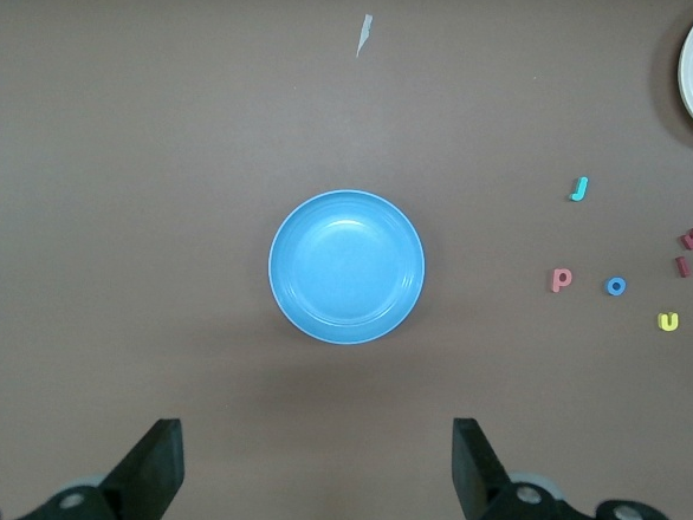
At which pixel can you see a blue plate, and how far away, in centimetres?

<347, 266>, 59.9 cm

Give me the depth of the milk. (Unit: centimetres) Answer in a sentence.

No milk in view, so I can't say.

